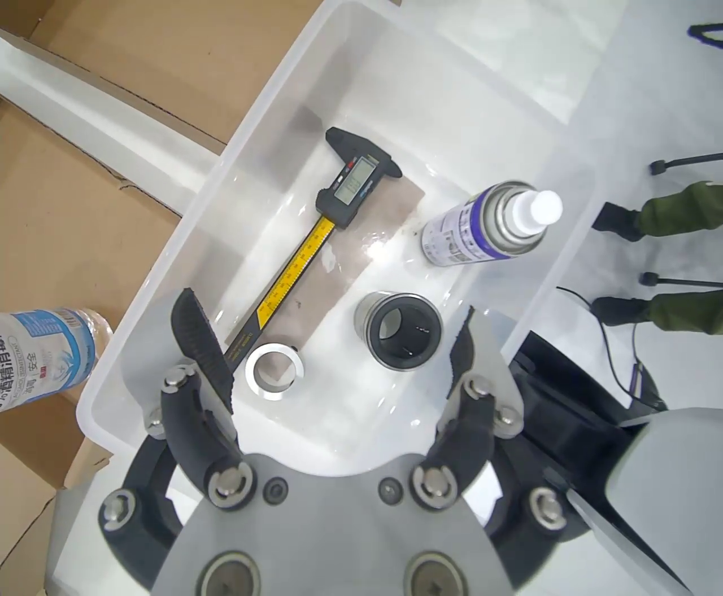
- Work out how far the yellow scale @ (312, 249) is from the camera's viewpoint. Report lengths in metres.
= 0.231
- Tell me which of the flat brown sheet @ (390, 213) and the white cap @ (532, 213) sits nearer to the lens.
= white cap
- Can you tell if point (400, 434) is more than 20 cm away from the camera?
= Yep
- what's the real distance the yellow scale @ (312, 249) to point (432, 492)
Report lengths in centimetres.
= 19.9
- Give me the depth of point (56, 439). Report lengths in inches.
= 7.9
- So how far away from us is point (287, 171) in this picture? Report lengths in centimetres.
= 22.7
